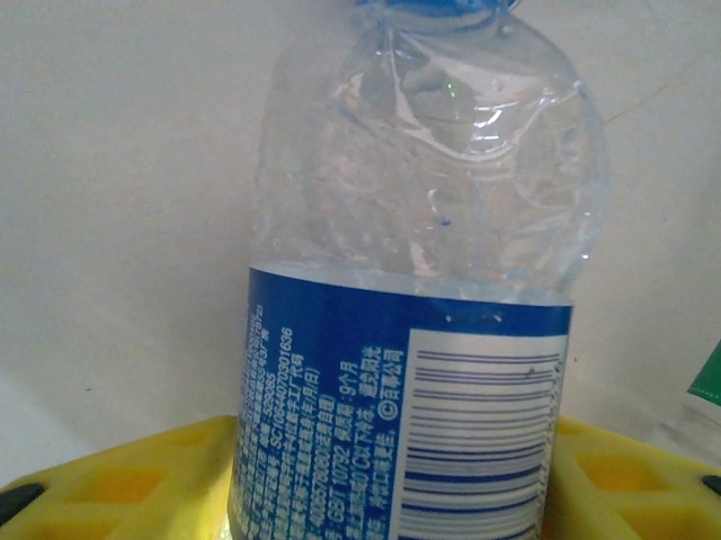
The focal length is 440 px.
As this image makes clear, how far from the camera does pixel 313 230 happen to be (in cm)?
10.1

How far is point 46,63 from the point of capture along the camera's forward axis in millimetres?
93

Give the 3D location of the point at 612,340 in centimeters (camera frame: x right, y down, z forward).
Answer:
(6.6, 1.9, 11.6)

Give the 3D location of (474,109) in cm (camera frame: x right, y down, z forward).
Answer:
(2.7, -3.8, 10.4)

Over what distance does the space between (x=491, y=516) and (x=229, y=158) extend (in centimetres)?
8.5

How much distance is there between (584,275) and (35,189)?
131mm

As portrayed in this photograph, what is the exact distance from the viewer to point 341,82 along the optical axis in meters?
0.101

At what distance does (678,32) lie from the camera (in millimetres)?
112

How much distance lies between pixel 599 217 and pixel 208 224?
0.318ft

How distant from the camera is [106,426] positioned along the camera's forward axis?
10.1 centimetres

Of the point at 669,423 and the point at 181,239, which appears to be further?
the point at 669,423

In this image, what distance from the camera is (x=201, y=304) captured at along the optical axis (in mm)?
102

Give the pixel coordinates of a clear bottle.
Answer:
(421, 214)

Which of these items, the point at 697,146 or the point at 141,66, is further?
the point at 697,146

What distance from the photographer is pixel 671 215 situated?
0.382 feet

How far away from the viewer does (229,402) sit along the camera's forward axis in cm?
10.5

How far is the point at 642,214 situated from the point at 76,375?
145 mm
